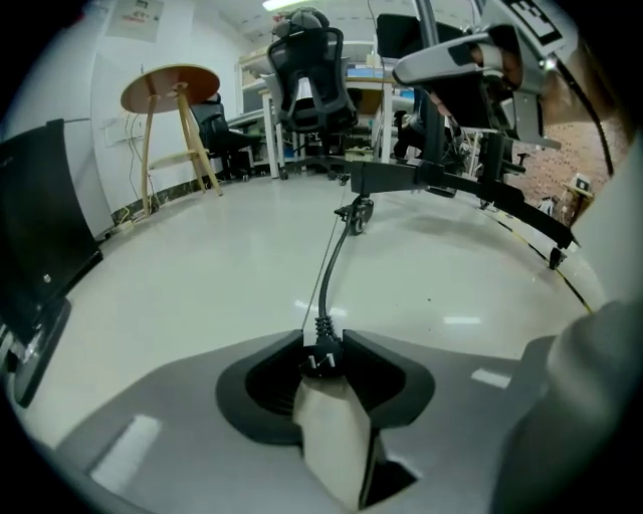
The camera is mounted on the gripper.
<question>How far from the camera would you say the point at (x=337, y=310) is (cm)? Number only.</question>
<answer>12.8</answer>
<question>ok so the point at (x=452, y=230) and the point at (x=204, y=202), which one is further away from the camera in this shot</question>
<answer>point at (x=204, y=202)</answer>
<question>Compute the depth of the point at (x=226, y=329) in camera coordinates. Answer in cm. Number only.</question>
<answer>11.0</answer>
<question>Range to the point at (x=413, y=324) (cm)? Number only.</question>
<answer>10.9</answer>
